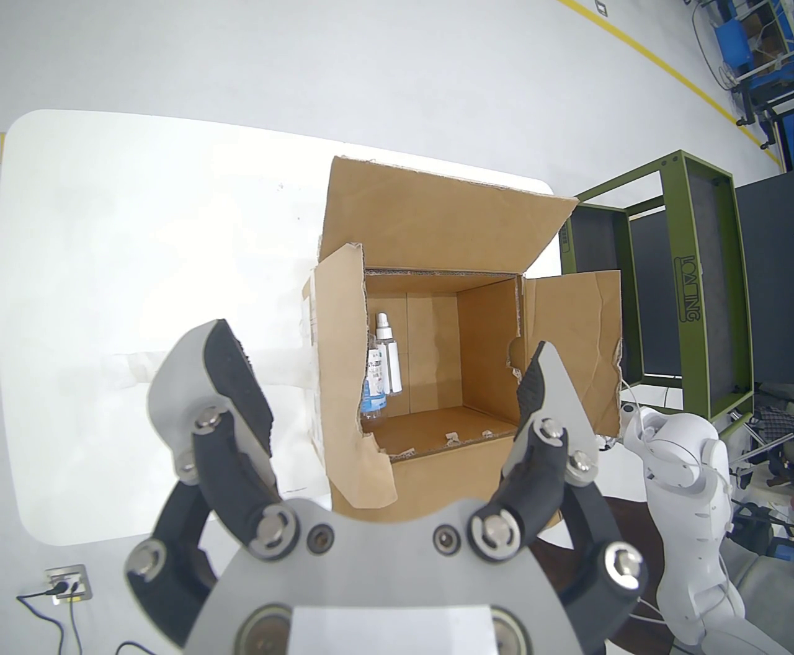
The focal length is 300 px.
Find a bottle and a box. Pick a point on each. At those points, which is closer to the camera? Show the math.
Bottle: pixel (384, 337), depth: about 49.6 cm
Box: pixel (437, 253), depth: about 35.9 cm
Compare the depths: 35.9 < 49.6
Answer: box
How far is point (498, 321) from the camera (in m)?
0.479
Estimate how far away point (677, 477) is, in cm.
40.4
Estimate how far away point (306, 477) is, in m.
0.473
